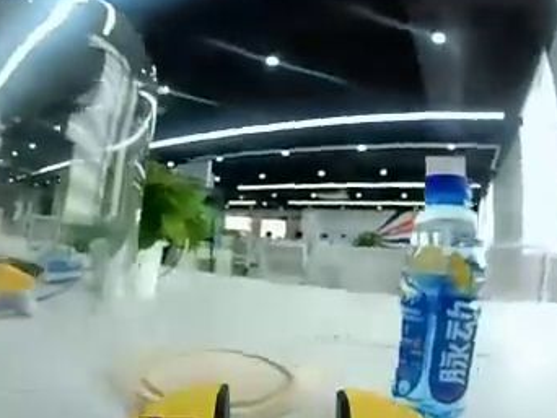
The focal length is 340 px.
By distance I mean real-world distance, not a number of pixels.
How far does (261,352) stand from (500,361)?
0.327m

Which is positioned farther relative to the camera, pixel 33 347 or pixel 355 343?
pixel 355 343

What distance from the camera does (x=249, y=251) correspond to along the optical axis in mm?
5280

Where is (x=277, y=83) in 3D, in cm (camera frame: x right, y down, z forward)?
(-1.1, -141.7, 371.2)

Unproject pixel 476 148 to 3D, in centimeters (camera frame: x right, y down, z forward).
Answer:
(311.8, -97.9, 475.3)

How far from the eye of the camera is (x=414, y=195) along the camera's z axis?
4938 millimetres

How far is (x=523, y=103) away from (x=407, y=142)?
1942mm

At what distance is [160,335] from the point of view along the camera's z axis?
0.453m

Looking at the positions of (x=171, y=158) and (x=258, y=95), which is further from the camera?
(x=171, y=158)

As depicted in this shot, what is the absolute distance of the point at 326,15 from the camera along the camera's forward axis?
2.644m

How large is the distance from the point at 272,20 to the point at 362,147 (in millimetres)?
2710

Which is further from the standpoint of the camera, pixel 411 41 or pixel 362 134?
pixel 362 134

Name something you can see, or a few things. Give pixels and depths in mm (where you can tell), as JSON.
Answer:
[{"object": "Mizone bottle", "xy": [438, 295], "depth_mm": 230}, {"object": "clear dome cover", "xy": [31, 145]}]

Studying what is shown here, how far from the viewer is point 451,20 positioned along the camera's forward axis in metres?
2.424

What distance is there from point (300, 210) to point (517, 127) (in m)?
3.367

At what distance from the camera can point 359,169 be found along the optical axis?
506.2 cm

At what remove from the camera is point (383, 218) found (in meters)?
4.957

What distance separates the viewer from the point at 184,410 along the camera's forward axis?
0.082 m
